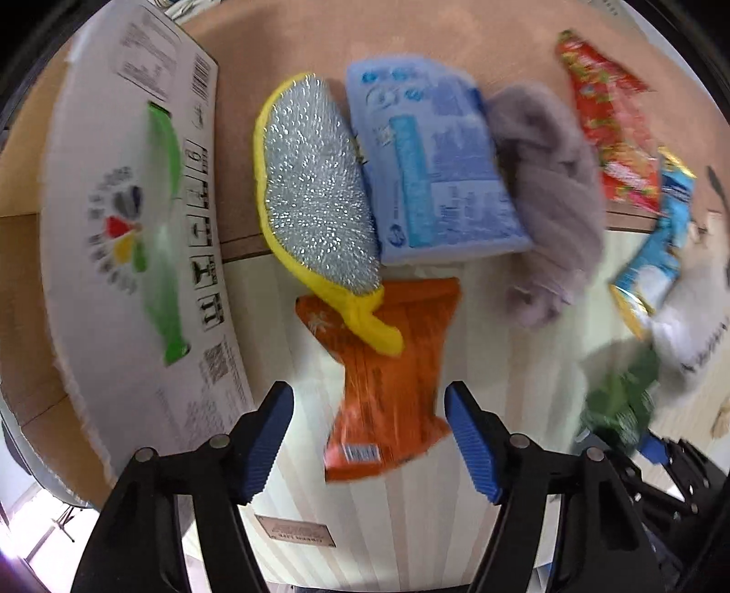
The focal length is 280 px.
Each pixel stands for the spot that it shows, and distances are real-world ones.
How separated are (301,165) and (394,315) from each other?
0.071 metres

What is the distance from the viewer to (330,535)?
0.597 ft

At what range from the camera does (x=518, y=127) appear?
8.8cm

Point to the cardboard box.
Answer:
(127, 228)

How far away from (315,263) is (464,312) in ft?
0.251

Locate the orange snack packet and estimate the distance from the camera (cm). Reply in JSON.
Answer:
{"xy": [388, 378], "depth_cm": 11.3}

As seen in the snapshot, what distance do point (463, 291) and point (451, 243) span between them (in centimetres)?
4.0

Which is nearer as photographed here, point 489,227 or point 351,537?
point 489,227

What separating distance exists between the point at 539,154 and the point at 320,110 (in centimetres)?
9.2

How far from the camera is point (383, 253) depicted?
102 mm

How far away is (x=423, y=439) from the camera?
0.382 ft

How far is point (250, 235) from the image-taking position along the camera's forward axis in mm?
129

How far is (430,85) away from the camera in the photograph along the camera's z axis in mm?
84

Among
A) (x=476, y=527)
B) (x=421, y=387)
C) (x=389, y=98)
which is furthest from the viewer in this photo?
(x=476, y=527)

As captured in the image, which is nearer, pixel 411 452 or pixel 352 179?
pixel 352 179

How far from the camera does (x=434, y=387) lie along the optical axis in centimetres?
11.6

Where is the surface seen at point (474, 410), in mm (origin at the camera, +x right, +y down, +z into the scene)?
(36, 34, 86)

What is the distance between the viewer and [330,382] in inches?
5.68

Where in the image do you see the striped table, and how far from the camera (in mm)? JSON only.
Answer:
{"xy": [409, 525], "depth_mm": 173}

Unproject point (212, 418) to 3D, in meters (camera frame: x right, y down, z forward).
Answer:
(-0.068, 0.047, 0.104)
